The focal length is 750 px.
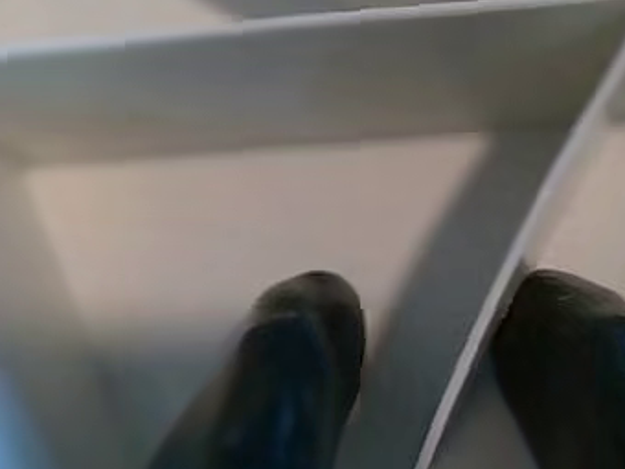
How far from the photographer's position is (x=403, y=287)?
0.106 m

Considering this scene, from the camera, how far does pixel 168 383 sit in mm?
110

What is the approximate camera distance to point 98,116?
11.0 cm

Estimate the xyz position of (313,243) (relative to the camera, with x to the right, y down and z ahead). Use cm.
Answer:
(0.0, 0.1, 11.1)

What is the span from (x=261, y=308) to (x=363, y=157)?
4.1 cm

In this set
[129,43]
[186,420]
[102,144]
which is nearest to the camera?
[186,420]

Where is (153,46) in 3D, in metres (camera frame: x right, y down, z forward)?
(-0.019, -0.023, 0.093)

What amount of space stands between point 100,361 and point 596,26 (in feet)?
0.267

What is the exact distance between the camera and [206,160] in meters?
0.118

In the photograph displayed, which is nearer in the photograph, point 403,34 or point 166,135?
point 403,34

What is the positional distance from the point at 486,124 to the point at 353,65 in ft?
0.081

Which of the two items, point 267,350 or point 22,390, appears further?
point 22,390

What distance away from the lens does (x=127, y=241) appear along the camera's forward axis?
0.377 ft

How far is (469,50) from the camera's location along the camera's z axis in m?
0.089

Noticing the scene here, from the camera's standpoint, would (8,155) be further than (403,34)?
Yes

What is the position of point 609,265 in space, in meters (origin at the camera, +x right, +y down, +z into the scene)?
(0.041, 0.004, 0.101)

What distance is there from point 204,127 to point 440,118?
0.114 feet

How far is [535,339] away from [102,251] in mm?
66

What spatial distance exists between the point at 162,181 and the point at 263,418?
0.197ft

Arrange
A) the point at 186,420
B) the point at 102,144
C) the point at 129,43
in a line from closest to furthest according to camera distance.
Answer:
the point at 186,420, the point at 129,43, the point at 102,144

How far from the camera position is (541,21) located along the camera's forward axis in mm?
81

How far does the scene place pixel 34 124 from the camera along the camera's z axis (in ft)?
0.366

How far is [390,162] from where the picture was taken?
11.3 cm
